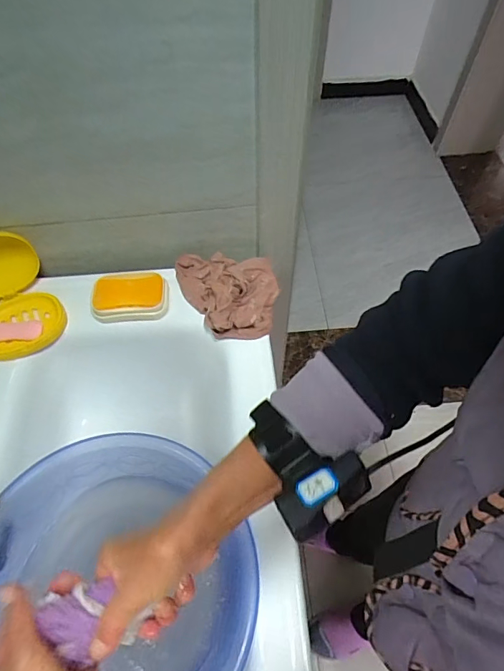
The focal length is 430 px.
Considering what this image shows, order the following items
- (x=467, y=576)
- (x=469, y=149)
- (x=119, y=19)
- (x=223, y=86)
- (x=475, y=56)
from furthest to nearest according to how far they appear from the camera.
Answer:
(x=469, y=149), (x=475, y=56), (x=223, y=86), (x=119, y=19), (x=467, y=576)

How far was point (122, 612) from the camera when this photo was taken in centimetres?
31.3

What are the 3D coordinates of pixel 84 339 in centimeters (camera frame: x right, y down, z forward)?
(-25.9, 0.6, 65.9)

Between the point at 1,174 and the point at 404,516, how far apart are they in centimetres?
65.6

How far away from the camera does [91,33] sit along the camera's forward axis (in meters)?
0.451

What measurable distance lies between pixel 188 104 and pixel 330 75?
6.148 ft

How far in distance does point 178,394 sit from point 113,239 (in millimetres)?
271

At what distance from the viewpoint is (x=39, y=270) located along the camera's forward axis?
27.71 inches

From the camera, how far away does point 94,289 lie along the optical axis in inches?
26.32

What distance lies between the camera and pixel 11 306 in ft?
2.184

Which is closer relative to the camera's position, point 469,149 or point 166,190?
point 166,190

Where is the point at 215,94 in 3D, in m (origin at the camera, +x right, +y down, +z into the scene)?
(-0.044, -0.293, 0.517)

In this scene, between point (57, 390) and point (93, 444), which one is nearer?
point (93, 444)

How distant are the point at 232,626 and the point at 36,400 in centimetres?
41.5

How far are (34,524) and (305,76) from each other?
0.679 meters

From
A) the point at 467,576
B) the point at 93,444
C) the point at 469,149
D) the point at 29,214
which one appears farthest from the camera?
the point at 469,149

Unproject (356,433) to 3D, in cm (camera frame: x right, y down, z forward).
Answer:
(7.8, 7.3, 31.8)

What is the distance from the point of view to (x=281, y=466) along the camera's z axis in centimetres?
32.4

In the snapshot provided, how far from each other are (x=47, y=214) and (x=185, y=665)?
24.70 inches

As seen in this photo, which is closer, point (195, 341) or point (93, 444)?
point (93, 444)

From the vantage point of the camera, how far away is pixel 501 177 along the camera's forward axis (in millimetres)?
2034

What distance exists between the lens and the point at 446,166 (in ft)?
6.525

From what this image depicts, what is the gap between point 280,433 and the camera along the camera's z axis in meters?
0.324
